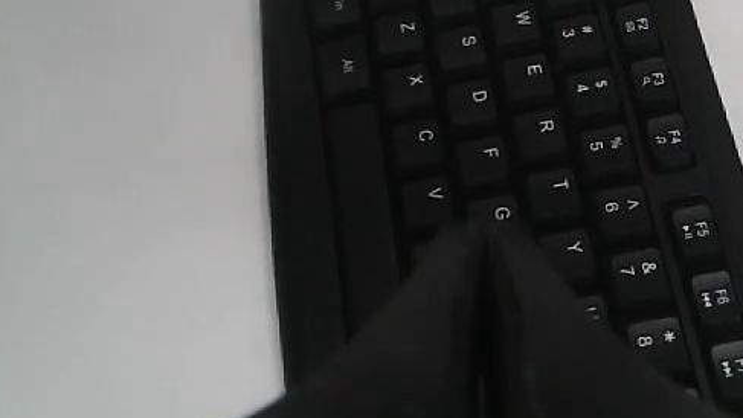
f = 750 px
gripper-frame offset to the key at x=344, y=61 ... Left: 1.7 inches, up: 0.0 inches, forward: 5.2 inches.
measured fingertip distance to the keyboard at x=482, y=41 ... 5.3 inches.
